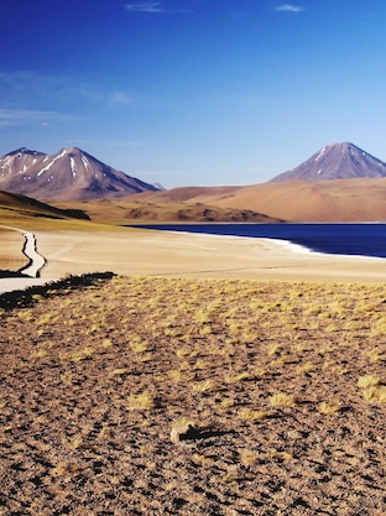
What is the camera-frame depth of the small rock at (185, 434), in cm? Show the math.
Edges: (169, 436), (197, 429)
Actual size across the line of sight ≈ 36.0 cm
Size in pixels = √((197 − 169)² + (436 − 429)²) = 29 px
Focal length ≈ 620 px
Distance = focal length × actual size / size in pixels = 620 × 36.0 / 29 = 769.7 cm
